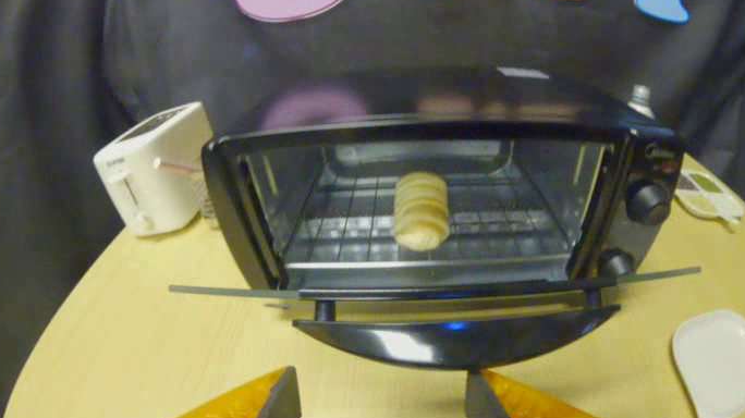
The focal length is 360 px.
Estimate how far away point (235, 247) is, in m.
0.252
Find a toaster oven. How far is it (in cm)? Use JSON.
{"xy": [458, 134], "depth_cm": 19.1}
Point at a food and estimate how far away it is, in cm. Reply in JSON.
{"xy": [419, 194], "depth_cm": 28.7}
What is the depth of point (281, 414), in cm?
11.3
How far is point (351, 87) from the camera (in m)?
0.278
